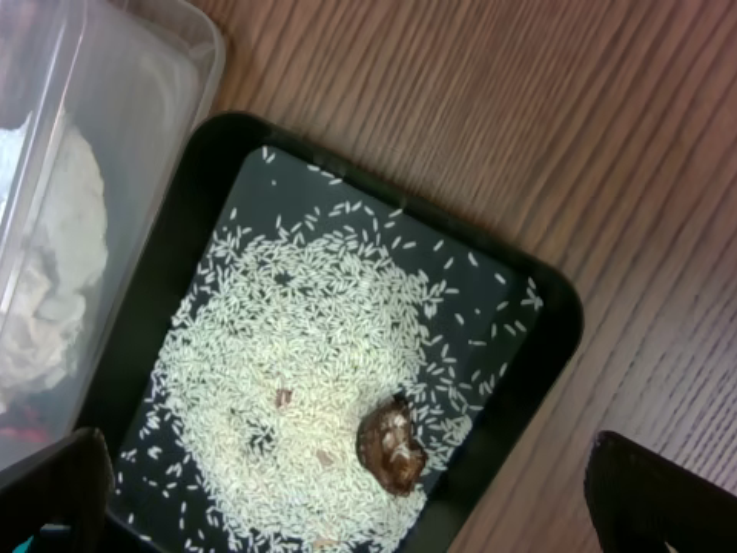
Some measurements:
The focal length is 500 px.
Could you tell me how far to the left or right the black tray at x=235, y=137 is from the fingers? Left by 5.5 centimetres.
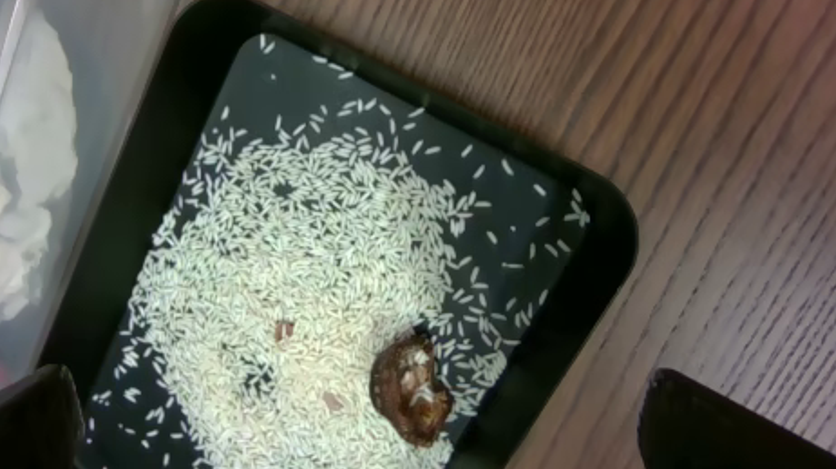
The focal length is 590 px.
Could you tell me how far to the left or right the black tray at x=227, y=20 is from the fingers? Left by 5.4 centimetres.
